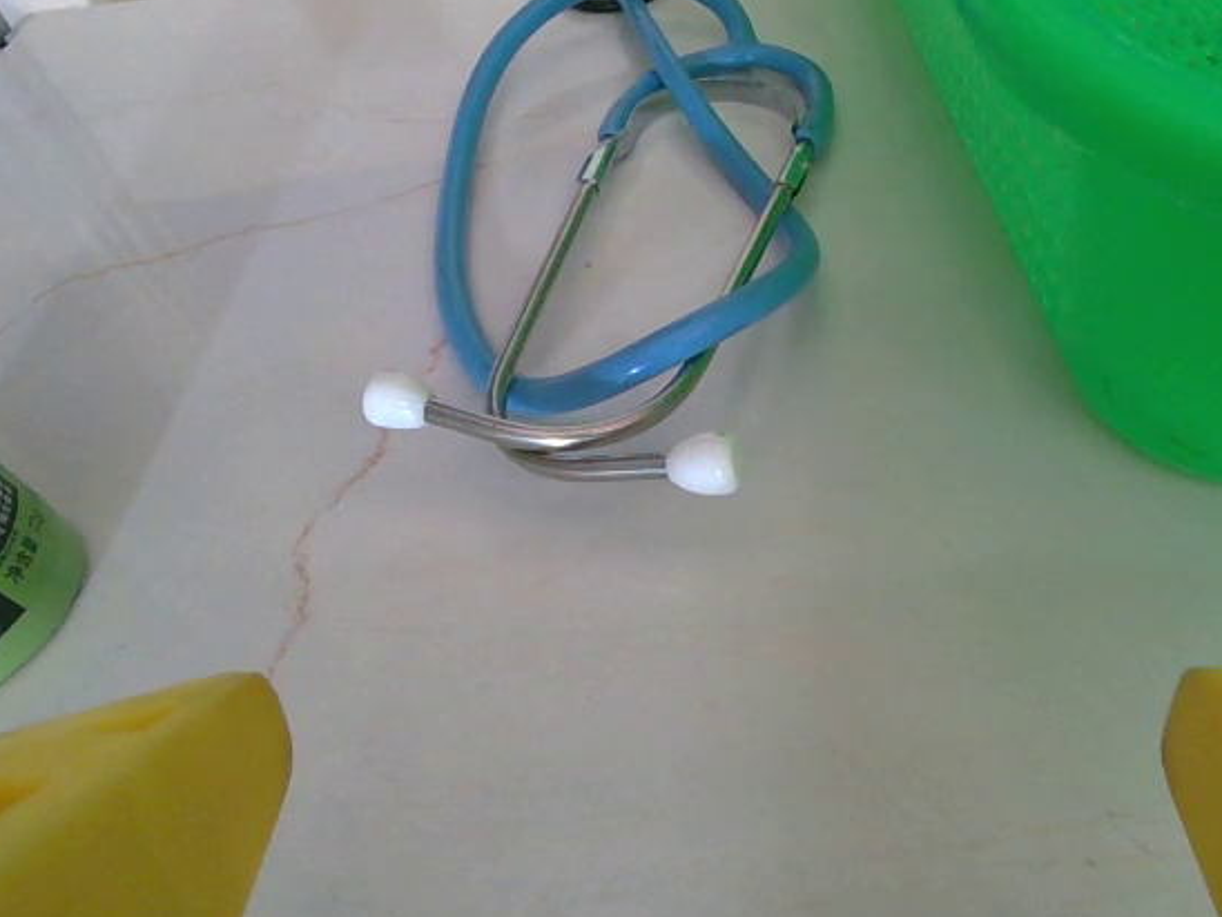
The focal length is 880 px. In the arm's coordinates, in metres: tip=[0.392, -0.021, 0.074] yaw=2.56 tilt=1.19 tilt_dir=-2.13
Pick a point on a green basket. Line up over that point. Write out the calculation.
Green basket: at (1185, 257)
Where the gripper would land: (749, 869)
Offset right in the image ≈ 0.065 m
Offset up in the image ≈ 0.056 m
Image right, in the arm's axes = (cos(yaw), sin(yaw)) = (cos(2.56), sin(2.56)) = (-0.836, 0.549)
Image up, in the arm's axes = (-sin(yaw), cos(yaw)) = (-0.549, -0.836)
Move = offset right × image right + offset up × image up = 0.065 × (-0.836, 0.549) + 0.056 × (-0.549, -0.836) = (-0.085, -0.011) m
New position = tip + move = (0.392, -0.021) + (-0.085, -0.011) = (0.307, -0.032) m
Distance to move = √((-0.085)² + (-0.011)²) = 0.086 m
Lined up to begin with (within 0.02 m)? 0.086 ≥ 0.02, so no
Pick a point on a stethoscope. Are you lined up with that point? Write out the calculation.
Stethoscope: at (743, 70)
Where the gripper would land: (749, 869)
Offset right in the image ≈ 0.006 m
Offset up in the image ≈ 0.229 m
Image right, in the arm's axes = (cos(yaw), sin(yaw)) = (cos(2.56), sin(2.56)) = (-0.836, 0.549)
Image up, in the arm's axes = (-sin(yaw), cos(yaw)) = (-0.549, -0.836)
Move = offset right × image right + offset up × image up = 0.006 × (-0.836, 0.549) + 0.229 × (-0.549, -0.836) = (-0.131, -0.188) m
New position = tip + move = (0.392, -0.021) + (-0.131, -0.188) = (0.261, -0.209) m
Distance to move = √((-0.131)² + (-0.188)²) = 0.229 m
Lined up (within 0.02 m)? 0.229 ≥ 0.02, so no
